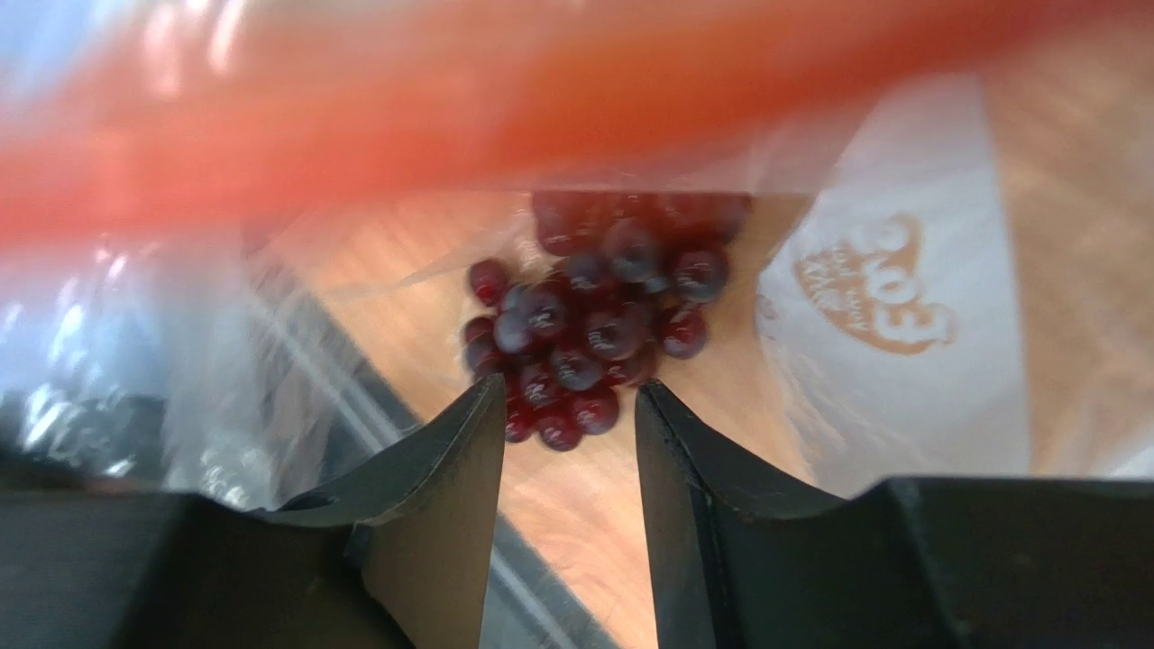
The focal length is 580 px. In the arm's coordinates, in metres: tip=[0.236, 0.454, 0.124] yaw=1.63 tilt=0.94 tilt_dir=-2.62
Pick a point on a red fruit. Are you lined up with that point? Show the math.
Red fruit: pixel (595, 406)
Where the gripper would land if lowered vertically: (686, 352)
Gap right in the picture: about -0.026 m
Gap up in the picture: about -0.019 m
Picture right, in the arm's axes = (cos(yaw), sin(yaw)) = (cos(1.63), sin(1.63)) = (-0.059, 0.998)
Picture up, in the arm's axes = (-sin(yaw), cos(yaw)) = (-0.998, -0.059)
Move = gap right * picture right + gap up * picture up = -0.026 * (-0.059, 0.998) + (-0.019) * (-0.998, -0.059) = (0.020, -0.025) m
Goal = tip + move = (0.236, 0.454) + (0.020, -0.025) = (0.256, 0.429) m
Distance to move = sqrt(0.020^2 + (-0.025)^2) = 0.032 m
Lined up (within 0.02 m)? 0.032 >= 0.02, so no
